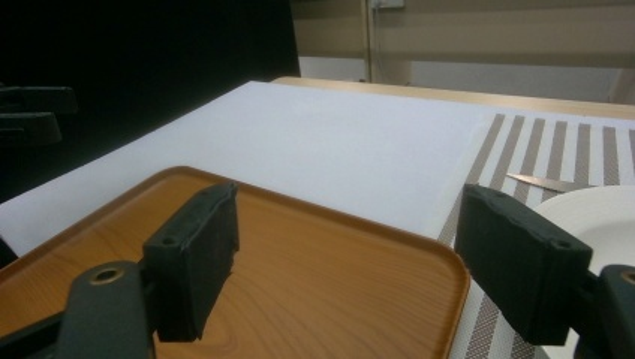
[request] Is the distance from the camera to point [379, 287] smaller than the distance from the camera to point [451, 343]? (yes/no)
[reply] No
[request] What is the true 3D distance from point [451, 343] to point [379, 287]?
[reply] 6.1 cm
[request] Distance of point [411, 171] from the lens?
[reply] 36.2 cm
